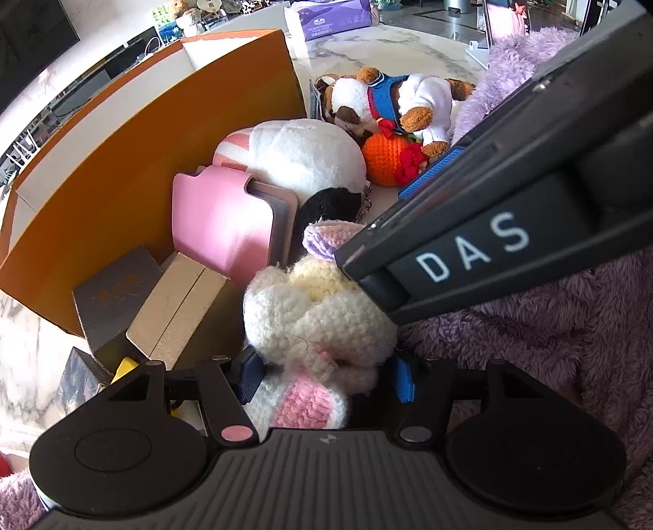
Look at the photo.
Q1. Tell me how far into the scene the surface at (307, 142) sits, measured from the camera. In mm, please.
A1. Somewhere near 173 mm.

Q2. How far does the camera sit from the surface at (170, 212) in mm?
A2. Around 213 mm.

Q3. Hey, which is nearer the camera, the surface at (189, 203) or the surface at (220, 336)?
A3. Pretty sure it's the surface at (220, 336).

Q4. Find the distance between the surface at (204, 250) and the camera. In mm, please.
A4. About 200 mm from the camera.

